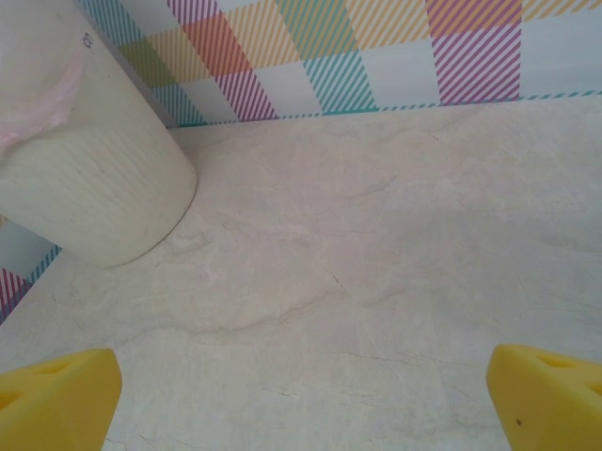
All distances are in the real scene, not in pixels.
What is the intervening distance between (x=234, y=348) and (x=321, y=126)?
1.073 feet

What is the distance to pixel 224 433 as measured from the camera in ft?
1.037

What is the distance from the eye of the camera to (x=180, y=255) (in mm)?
486

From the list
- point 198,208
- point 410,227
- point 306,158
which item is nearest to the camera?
point 410,227

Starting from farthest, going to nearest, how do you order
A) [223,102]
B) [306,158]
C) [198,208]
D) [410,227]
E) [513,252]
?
[223,102] → [198,208] → [306,158] → [410,227] → [513,252]

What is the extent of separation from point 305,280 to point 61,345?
344 mm

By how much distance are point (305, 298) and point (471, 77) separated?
319mm

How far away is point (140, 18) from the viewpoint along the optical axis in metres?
0.564

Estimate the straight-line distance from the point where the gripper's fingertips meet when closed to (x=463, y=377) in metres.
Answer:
0.225

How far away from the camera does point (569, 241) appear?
0.294m

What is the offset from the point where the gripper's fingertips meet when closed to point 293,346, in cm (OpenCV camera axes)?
(-0.5, 7.5, 24.7)

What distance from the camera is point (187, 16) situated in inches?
20.63

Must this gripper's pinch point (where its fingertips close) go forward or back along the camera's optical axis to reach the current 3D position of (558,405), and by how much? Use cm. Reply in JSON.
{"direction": "back", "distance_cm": 2.4}

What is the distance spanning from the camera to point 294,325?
35.2 cm

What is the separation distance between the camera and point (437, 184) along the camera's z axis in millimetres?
382

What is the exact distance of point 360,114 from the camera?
51.0 centimetres

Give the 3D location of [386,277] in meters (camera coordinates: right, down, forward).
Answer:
(0.083, 0.047, 0.342)

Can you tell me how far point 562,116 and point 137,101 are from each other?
48.8 cm

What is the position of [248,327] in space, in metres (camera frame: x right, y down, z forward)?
(-0.048, 0.102, 0.372)

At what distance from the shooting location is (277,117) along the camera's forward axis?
0.617 m

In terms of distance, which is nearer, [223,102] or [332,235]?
[332,235]

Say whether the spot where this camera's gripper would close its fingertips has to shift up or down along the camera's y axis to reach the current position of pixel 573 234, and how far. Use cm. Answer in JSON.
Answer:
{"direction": "up", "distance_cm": 2.9}

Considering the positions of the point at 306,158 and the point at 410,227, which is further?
the point at 306,158

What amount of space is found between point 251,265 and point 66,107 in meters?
0.249

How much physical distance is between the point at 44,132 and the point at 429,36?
419 mm

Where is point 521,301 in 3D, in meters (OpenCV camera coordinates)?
(0.173, 0.057, 0.282)

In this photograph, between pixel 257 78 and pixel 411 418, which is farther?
pixel 257 78
